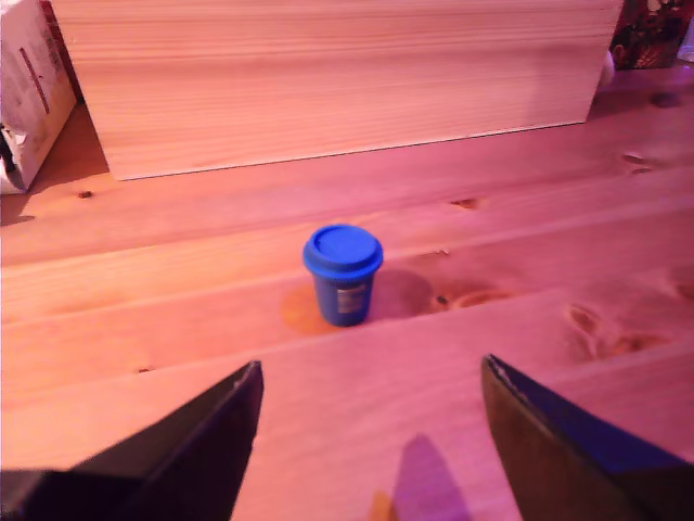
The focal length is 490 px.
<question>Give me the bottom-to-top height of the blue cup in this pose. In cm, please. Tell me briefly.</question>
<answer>I'd say 4.2cm.</answer>
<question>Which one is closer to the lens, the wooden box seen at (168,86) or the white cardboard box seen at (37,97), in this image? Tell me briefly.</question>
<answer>Pretty sure it's the wooden box.</answer>
